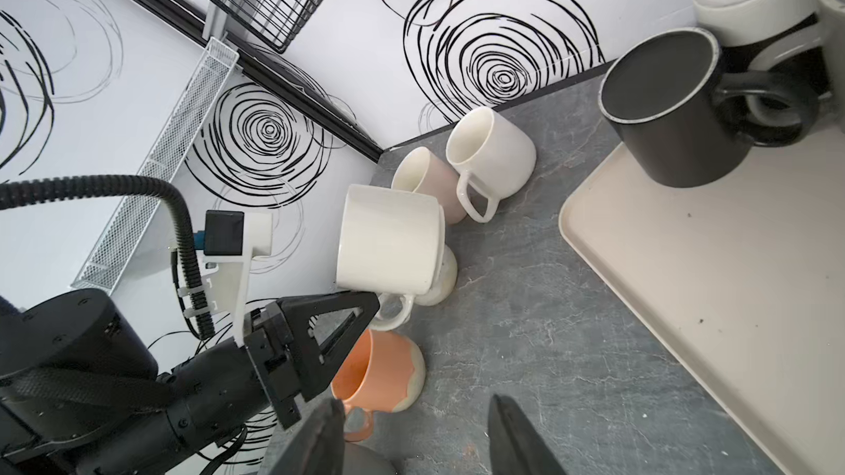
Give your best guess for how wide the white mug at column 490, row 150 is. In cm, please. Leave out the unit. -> 11.4
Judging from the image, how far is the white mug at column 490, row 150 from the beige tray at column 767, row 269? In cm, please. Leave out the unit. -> 25.6
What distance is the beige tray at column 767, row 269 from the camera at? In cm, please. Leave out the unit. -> 24.3
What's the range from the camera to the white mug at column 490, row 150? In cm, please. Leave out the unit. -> 41.4
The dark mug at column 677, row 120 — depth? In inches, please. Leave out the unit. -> 9.7
